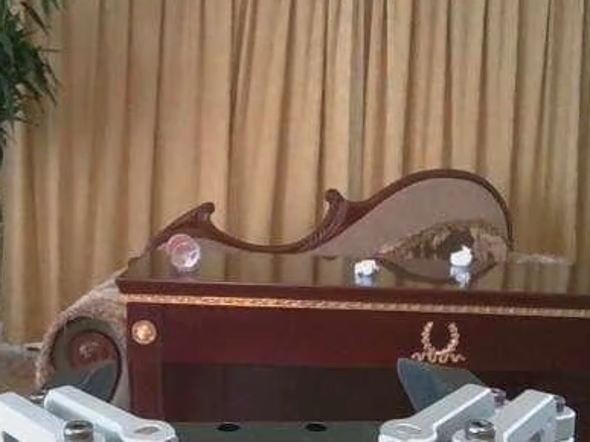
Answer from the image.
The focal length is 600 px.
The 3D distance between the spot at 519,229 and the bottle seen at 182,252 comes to 2.67 m.
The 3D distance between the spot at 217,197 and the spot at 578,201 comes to 1.96 m.
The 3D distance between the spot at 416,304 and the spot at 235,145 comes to 2.25 m.
